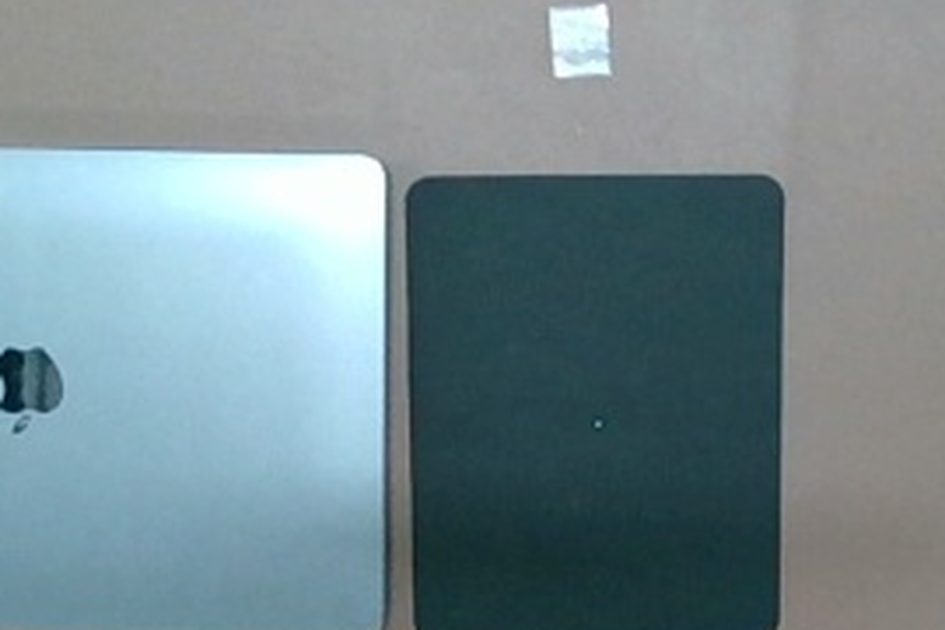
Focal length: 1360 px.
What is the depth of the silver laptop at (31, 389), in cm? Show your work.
Actual span ≈ 21.0 cm
Opposite edges: (27, 628), (35, 152)
Apparent span = √((35 − 27)² + (628 − 152)²) = 476 px
Depth = focal length × actual span / apparent span = 1360 × 21.0 / 476 = 60.0 cm
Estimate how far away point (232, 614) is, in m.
0.602
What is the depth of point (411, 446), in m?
0.596
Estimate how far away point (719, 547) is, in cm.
60.3
